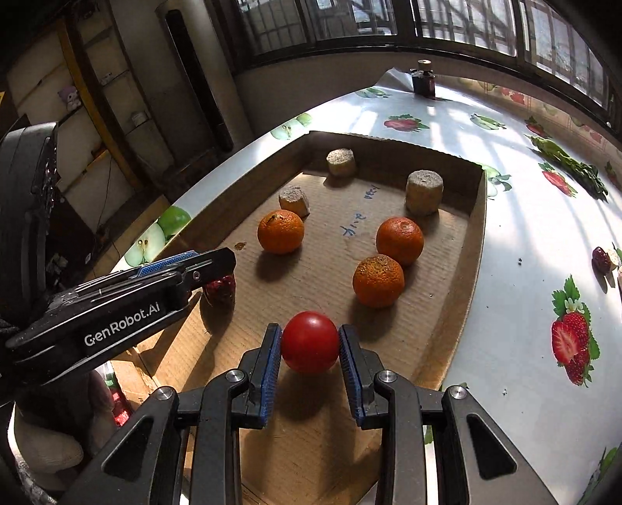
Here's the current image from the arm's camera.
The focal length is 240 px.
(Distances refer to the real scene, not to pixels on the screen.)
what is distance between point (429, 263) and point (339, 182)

124mm

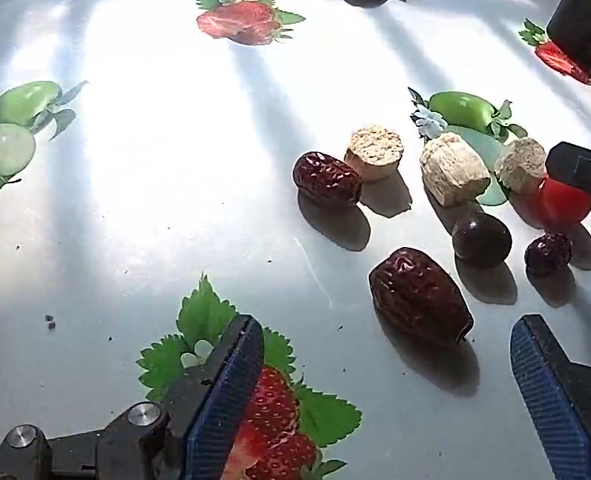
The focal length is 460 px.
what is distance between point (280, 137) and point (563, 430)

186mm

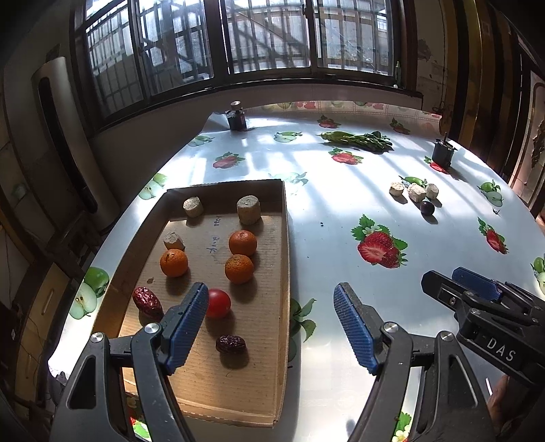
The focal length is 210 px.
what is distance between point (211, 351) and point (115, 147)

1890mm

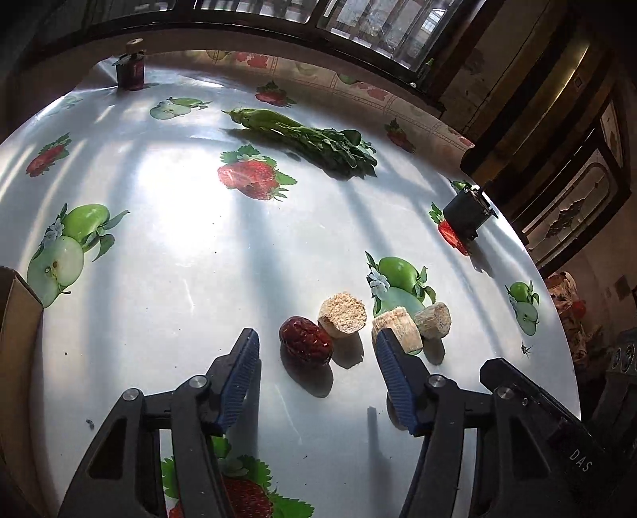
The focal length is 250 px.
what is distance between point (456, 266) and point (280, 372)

231mm

